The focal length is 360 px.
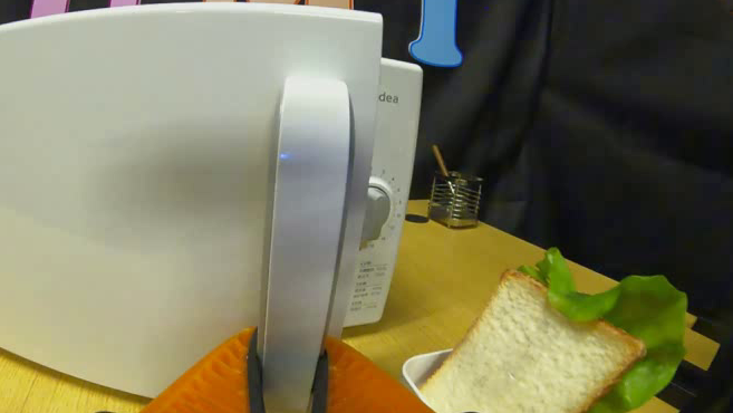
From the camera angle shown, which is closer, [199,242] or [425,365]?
[199,242]

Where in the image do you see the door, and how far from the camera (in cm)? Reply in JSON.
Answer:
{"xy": [94, 185], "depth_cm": 8.9}

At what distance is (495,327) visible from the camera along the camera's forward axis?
179 millimetres

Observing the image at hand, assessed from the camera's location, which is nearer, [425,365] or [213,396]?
[213,396]

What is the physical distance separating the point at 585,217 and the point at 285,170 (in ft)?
3.284

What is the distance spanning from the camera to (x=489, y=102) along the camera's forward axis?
80.5 centimetres

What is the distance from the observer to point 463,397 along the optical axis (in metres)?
0.171

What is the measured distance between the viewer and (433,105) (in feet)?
2.450

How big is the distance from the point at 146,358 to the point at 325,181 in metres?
0.123

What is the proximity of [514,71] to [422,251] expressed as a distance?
2.063 feet

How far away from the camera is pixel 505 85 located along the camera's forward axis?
81.6cm

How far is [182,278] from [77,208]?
0.152 feet

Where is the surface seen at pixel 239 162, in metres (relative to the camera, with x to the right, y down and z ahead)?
(-0.037, -0.015, 0.099)

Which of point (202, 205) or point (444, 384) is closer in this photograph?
point (202, 205)

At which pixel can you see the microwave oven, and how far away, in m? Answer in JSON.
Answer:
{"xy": [389, 197], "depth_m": 0.238}

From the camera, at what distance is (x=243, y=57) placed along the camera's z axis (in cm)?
8.8

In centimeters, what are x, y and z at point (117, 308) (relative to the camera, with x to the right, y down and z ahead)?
(-9.2, 4.8, 10.7)

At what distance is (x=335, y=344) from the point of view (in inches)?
4.72

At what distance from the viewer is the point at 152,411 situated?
0.067 meters
